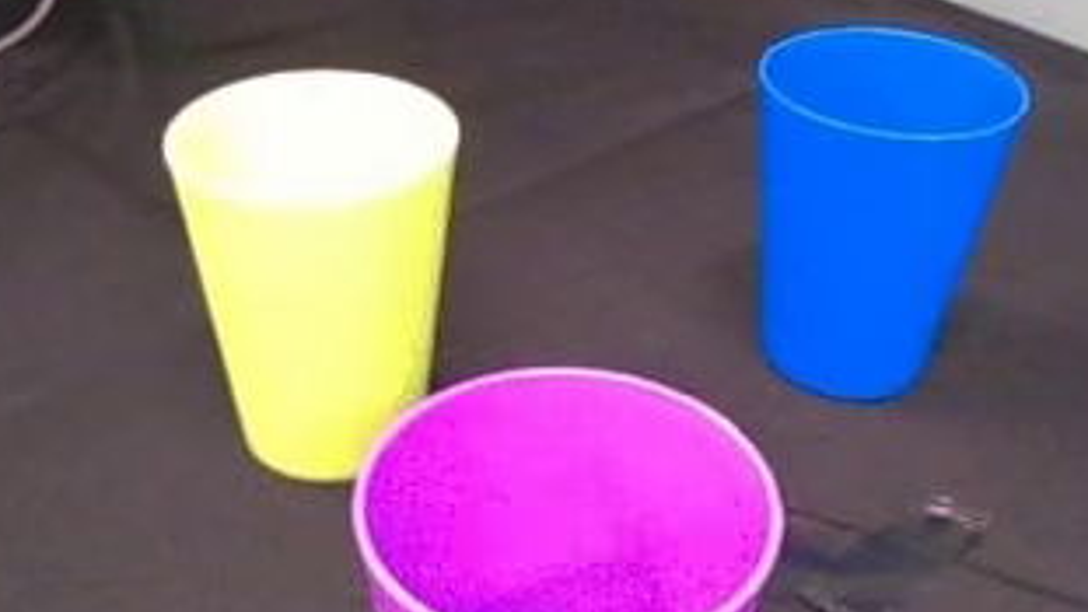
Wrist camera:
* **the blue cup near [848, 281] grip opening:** 5.3 centimetres
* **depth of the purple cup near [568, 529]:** 24.5 centimetres
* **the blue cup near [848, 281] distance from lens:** 33.4 centimetres
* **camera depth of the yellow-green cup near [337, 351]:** 30.0 centimetres
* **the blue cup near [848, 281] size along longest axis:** 9.5 centimetres
